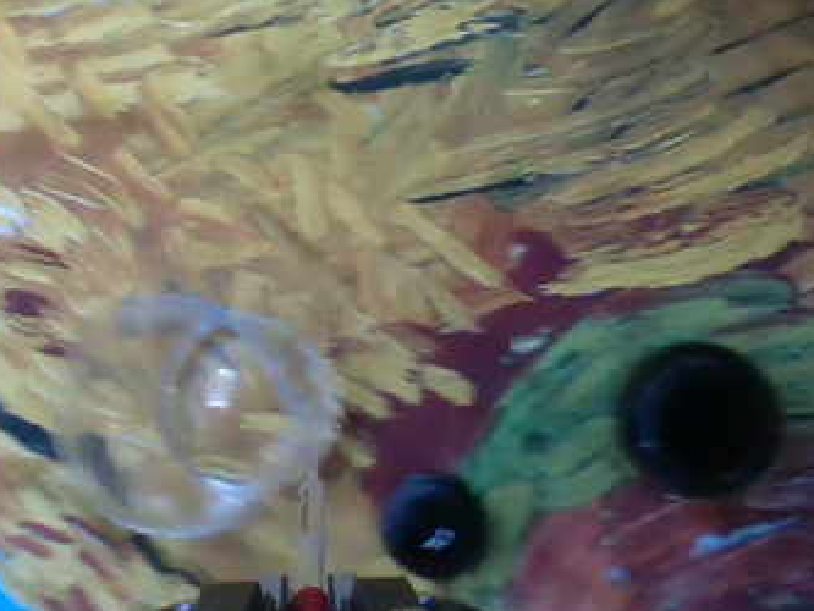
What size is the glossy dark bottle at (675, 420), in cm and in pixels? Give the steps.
True size: about 5.1 cm
Opposite edges: (619, 420), (778, 420)
Size in the image = 778 - 619 = 159 px
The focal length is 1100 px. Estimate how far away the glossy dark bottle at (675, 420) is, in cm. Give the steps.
Depth = focal length * true size / size in the image = 1100 * 5.1 / 159 = 35.3 cm
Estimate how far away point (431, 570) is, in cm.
45.7
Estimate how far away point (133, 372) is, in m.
0.503
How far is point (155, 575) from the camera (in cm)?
49.7
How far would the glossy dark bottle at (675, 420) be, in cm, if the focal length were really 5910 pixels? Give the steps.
Depth = focal length * true size / size in the image = 5910 * 5.1 / 159 = 189.6 cm
